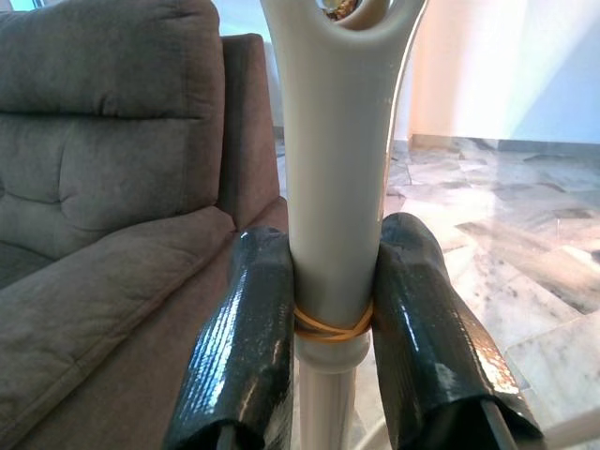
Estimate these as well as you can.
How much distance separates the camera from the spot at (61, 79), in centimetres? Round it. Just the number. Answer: 76
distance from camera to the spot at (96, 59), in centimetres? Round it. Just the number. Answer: 71
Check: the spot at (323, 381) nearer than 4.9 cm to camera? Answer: No
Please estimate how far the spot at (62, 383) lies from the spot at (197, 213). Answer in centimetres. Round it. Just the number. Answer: 37
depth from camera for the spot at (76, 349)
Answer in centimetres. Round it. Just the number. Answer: 49
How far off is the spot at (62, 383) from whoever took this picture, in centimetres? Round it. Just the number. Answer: 46
